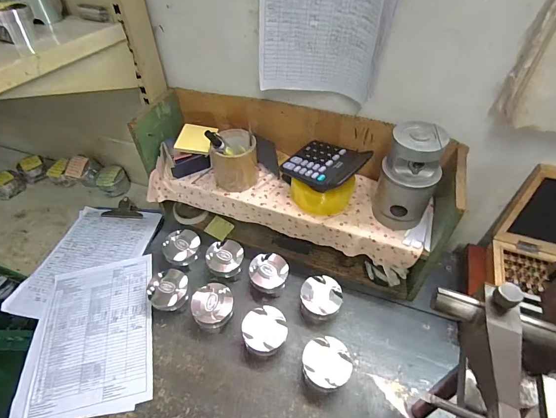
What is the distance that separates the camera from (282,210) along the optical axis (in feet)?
2.102

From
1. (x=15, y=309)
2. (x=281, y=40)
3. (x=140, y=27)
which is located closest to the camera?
(x=281, y=40)

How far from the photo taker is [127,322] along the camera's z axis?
2.110ft

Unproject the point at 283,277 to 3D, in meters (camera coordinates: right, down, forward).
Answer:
(0.012, 0.141, 0.683)

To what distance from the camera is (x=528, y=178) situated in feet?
1.966

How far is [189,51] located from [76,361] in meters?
0.626

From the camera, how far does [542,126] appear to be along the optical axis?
0.487 m

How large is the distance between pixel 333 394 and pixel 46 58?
694mm

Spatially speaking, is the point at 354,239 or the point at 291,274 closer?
the point at 354,239

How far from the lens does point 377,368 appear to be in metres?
0.605

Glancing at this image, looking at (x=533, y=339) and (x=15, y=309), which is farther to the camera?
(x=15, y=309)

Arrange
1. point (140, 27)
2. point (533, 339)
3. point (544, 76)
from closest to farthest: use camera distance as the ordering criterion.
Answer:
point (533, 339), point (544, 76), point (140, 27)

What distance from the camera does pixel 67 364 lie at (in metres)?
0.590

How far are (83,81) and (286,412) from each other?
651mm

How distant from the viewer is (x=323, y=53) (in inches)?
21.64

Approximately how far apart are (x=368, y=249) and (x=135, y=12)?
60.2cm

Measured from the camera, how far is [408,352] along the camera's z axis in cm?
62.6

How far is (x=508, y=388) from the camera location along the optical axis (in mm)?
267

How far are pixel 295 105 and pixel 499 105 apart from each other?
33.9cm

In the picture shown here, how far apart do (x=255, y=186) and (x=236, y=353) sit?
32.3 cm

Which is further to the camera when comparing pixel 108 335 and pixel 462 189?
pixel 108 335

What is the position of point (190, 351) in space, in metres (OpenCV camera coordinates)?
(-0.165, 0.267, 0.619)

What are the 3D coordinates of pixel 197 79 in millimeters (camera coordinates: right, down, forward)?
(-171, -273, 687)
